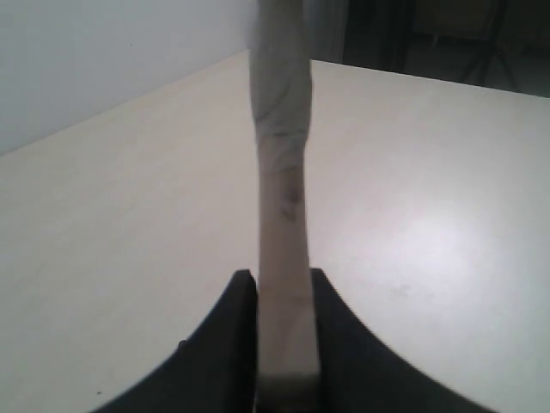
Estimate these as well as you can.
farther-by the spot at (526, 352) vs the pale handle at (283, 216) (m): 0.19
the spot at (510, 192) distance from viewpoint (m): 0.46
measured depth of the spot at (221, 265) (m): 0.34
the spot at (467, 152) distance to camera (m): 0.53
